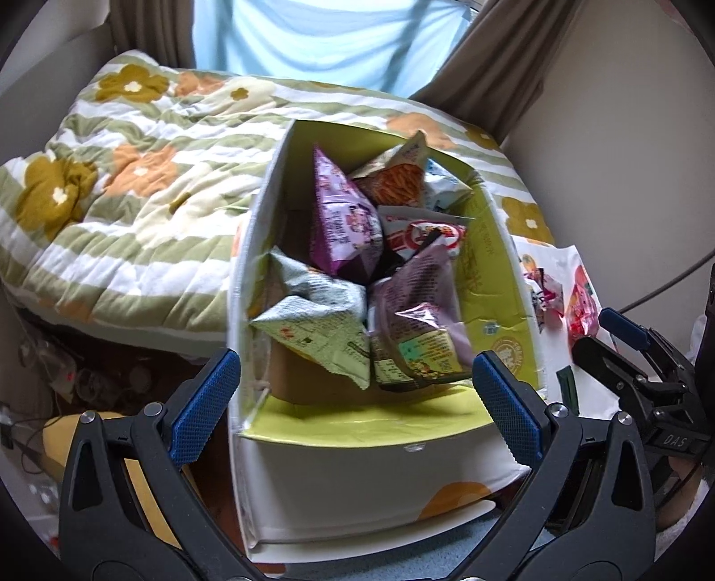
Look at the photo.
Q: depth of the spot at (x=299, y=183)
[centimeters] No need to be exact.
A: About 32 cm.
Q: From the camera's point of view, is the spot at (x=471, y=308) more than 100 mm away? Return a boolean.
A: True
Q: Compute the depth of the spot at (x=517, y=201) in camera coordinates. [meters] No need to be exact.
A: About 0.95 m.
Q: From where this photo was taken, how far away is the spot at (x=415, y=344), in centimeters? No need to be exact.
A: About 22 cm.
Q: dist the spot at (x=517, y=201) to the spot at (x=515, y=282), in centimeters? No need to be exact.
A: About 90 cm.
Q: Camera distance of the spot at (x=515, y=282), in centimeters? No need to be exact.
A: About 26 cm.
